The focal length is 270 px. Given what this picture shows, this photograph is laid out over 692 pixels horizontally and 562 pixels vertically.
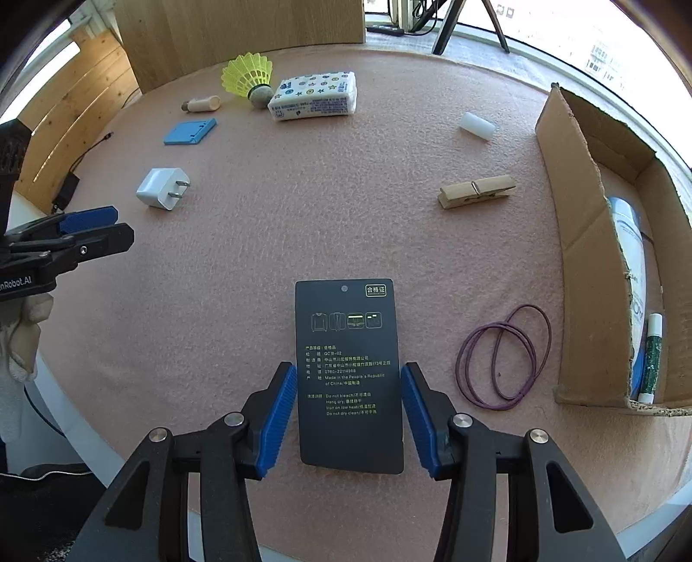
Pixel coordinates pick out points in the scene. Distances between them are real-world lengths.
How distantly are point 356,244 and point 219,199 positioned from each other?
0.119m

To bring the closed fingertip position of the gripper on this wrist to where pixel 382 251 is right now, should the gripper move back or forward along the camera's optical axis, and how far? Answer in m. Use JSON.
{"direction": "forward", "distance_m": 0.027}

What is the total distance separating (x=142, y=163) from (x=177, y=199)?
0.454ft

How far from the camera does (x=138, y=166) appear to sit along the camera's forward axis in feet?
0.751

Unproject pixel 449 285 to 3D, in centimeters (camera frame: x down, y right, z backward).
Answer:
(-0.8, 5.9, -14.6)

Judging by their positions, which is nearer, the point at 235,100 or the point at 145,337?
the point at 145,337

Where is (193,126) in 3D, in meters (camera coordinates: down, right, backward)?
(-0.203, -0.179, -0.224)

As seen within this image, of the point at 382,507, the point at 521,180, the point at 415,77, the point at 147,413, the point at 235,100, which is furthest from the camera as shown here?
the point at 235,100

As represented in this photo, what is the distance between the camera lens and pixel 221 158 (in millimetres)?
200

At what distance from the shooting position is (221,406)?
13.9cm

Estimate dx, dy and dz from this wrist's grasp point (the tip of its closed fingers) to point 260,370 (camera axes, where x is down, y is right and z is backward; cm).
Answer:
(0.4, -5.1, -1.4)

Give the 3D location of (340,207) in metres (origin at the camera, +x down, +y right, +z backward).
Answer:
(-0.061, -0.005, -0.168)

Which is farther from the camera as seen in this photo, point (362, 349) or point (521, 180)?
point (521, 180)

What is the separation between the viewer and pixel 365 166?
0.579ft

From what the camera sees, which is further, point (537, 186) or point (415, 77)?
point (415, 77)

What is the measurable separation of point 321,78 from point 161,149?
210 millimetres

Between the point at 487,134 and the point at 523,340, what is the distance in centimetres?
16.9

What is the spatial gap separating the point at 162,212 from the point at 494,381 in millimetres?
287

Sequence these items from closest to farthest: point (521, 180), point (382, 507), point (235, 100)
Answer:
point (382, 507), point (521, 180), point (235, 100)

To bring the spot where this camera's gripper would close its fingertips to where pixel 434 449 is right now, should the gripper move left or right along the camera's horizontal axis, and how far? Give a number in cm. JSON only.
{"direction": "right", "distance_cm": 2.4}

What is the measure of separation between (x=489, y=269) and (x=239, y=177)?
0.198 m

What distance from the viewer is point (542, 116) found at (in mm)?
154

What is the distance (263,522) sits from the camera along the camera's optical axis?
0.115 m

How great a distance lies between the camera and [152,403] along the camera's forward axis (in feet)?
0.469

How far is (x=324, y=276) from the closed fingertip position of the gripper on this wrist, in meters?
0.059

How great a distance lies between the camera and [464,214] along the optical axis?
0.517 ft

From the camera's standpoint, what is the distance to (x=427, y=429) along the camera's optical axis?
73mm
